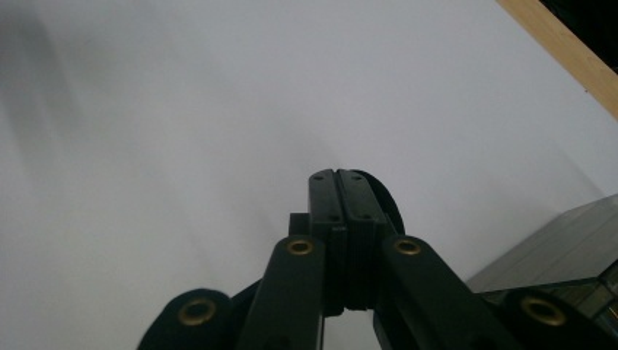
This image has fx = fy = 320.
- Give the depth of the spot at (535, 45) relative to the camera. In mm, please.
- 337 mm
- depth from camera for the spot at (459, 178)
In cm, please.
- 24.6 cm
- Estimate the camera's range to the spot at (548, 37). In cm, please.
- 36.2 cm
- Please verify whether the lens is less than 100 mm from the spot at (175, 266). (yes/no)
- no
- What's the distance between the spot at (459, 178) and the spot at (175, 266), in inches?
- 8.3 in
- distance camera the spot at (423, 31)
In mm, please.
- 317 mm
